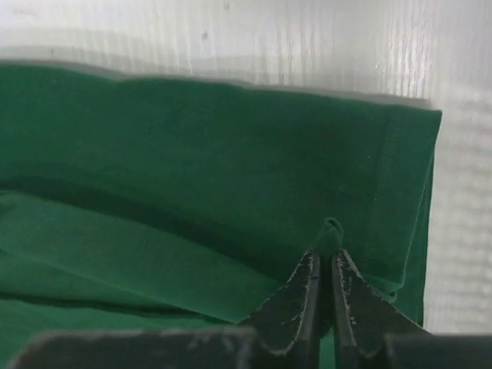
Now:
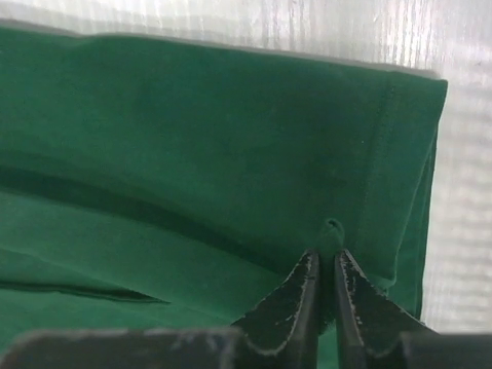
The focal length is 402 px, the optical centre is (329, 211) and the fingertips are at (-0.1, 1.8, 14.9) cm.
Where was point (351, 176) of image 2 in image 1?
[358, 192]
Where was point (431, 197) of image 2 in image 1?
[430, 220]
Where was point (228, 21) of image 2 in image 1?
[249, 62]
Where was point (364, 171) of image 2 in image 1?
[369, 187]
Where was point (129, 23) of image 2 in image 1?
[164, 63]
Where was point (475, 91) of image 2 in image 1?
[466, 127]
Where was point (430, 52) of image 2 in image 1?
[426, 94]
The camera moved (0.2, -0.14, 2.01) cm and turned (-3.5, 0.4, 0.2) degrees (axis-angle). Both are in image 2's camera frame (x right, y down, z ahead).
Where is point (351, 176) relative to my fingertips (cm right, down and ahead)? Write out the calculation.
Match in image 1: (358, 192)
Lens distortion: small
With the camera's turn undone = (358, 192) rotated by (3.5, -0.4, -0.2) degrees = (355, 167)
Shift in y = 167 - 176 = -9 px, too small to triangulate
Depth by eye ≈ 18.6 cm
Right of the camera = (x - centre x) · depth / focal length = (351 - 329) · 18.6 / 402 = 1.0 cm
Down from the camera = (y - centre y) · depth / focal length = (176 - 211) · 18.6 / 402 = -1.6 cm
Offset = (right, down, depth) - fingertips = (1.0, -1.6, 18.6) - (-0.1, 1.8, 14.9) = (1.1, -3.4, 3.7) cm
Between the fingers? no
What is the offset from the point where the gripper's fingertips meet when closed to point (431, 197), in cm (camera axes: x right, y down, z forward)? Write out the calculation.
Match in image 1: (430, 220)
Lens distortion: small
With the camera's turn undone = (430, 220) rotated by (3.5, -0.4, -0.2) degrees = (427, 195)
Shift in x = 427 - 431 = -4 px, too small to triangulate
Depth by eye ≈ 19.5 cm
Right of the camera = (x - centre x) · depth / focal length = (431 - 329) · 19.5 / 402 = 4.9 cm
Down from the camera = (y - centre y) · depth / focal length = (197 - 211) · 19.5 / 402 = -0.7 cm
Offset = (right, down, depth) - fingertips = (4.9, -0.7, 19.5) - (-0.1, 1.8, 14.9) = (5.0, -2.5, 4.6) cm
Between the fingers? no
